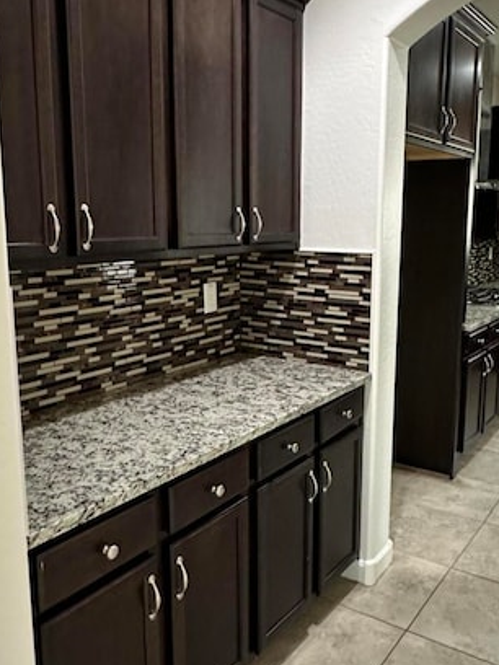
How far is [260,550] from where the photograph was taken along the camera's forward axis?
6.69ft

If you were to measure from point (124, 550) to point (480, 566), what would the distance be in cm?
198

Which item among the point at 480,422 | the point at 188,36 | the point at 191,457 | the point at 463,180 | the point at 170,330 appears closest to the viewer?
the point at 191,457

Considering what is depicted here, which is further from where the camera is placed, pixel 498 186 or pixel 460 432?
pixel 498 186

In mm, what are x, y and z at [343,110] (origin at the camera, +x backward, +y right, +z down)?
(-2414, 369, -868)

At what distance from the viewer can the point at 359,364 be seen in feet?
8.29

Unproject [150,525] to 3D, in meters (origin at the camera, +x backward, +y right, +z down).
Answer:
(-1.60, -0.25, 0.49)

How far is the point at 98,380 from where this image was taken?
2.23m

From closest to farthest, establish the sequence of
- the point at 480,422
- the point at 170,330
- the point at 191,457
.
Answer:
the point at 191,457 → the point at 170,330 → the point at 480,422

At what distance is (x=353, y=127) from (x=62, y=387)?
1.44 metres

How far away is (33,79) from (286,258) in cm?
134

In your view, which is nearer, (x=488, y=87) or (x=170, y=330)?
(x=170, y=330)

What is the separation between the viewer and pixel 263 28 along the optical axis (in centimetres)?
227

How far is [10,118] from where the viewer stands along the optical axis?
152cm

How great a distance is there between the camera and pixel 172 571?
169cm

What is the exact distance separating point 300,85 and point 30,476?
5.90ft

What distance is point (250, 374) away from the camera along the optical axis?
8.23 ft

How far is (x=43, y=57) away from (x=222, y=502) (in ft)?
4.23

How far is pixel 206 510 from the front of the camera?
5.85ft

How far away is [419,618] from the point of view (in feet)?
8.21

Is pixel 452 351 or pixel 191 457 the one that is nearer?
pixel 191 457

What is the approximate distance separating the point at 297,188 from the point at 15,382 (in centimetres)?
166

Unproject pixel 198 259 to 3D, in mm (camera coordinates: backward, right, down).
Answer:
(-2600, -207, -301)
